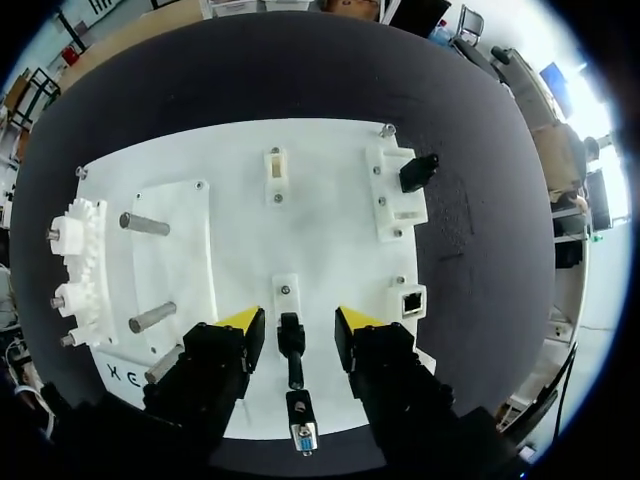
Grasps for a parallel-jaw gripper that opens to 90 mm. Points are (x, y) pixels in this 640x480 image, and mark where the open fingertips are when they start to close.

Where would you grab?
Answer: [[248, 180], [304, 178]]

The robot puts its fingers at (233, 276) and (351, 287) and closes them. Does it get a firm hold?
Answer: No

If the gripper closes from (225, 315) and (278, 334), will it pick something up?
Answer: No

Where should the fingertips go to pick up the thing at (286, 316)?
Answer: [[256, 338], [325, 335]]

